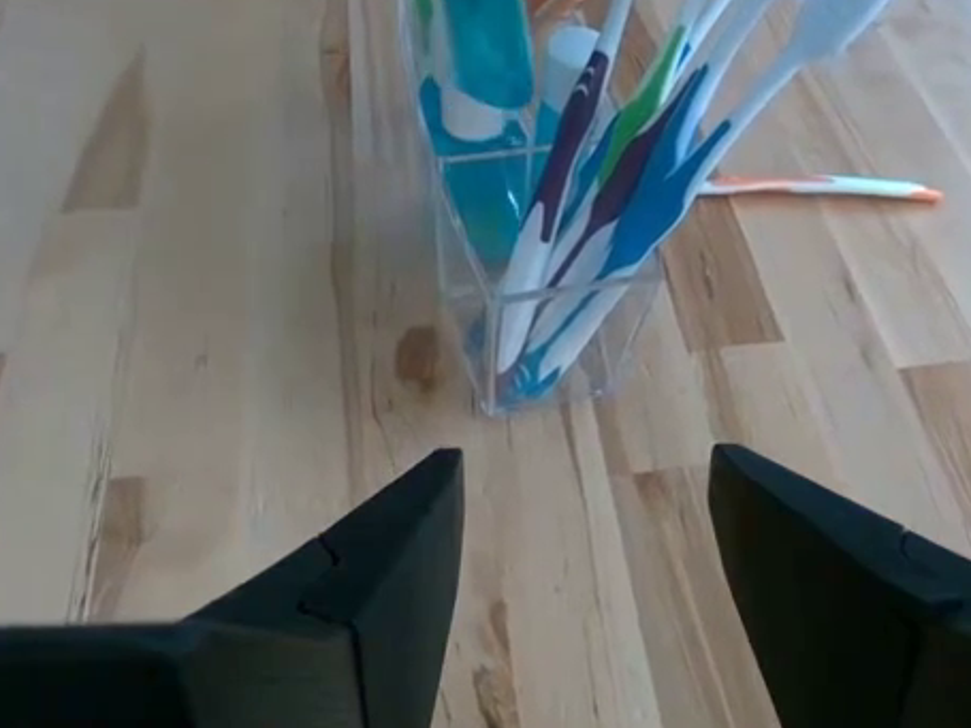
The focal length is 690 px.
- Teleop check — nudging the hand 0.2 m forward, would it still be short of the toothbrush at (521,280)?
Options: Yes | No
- No
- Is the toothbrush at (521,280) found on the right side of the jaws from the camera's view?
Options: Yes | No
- No
